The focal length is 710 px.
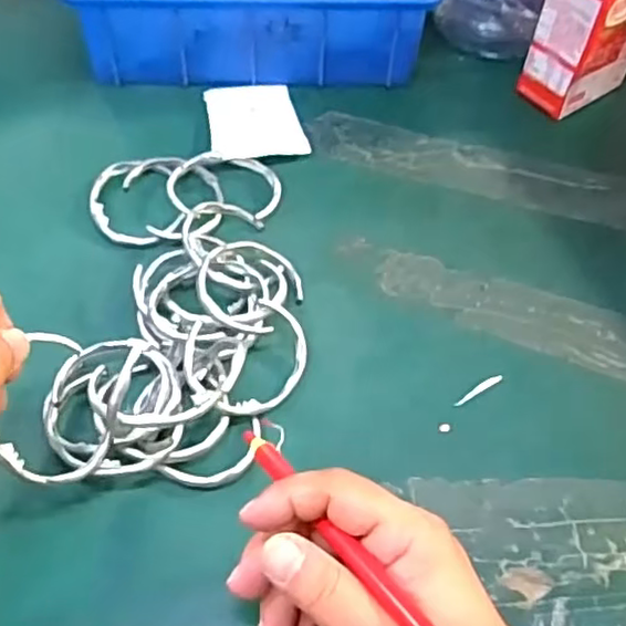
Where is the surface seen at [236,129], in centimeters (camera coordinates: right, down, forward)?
(-5.1, -11.9, 47.3)

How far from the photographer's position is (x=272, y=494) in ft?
0.886

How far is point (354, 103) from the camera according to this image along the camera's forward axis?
0.501 meters

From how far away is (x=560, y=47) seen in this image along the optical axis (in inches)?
18.29

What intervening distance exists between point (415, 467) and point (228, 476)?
92 mm

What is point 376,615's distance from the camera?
24.2 cm

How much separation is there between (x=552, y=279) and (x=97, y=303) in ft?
0.854

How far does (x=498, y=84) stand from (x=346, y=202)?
0.528ft

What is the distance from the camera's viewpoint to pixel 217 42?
47.9cm

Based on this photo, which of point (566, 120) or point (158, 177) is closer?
point (158, 177)

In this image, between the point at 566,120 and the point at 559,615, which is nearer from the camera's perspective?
the point at 559,615

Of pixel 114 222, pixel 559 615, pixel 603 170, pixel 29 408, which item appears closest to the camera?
pixel 559 615

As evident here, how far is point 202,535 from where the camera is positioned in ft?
1.064

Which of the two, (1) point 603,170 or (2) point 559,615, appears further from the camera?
(1) point 603,170

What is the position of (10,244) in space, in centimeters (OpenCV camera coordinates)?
(-18.1, -4.0, 42.5)

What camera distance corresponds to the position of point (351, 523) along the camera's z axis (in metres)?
0.263

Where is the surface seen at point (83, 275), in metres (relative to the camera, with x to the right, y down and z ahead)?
(-0.132, -0.021, 0.409)

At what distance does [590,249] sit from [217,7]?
10.81 inches

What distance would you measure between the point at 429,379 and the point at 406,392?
0.050ft

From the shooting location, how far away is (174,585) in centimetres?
31.2

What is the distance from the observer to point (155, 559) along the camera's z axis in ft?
1.045

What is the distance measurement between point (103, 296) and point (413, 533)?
0.747ft

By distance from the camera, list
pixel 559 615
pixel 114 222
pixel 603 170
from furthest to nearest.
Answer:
pixel 603 170, pixel 114 222, pixel 559 615
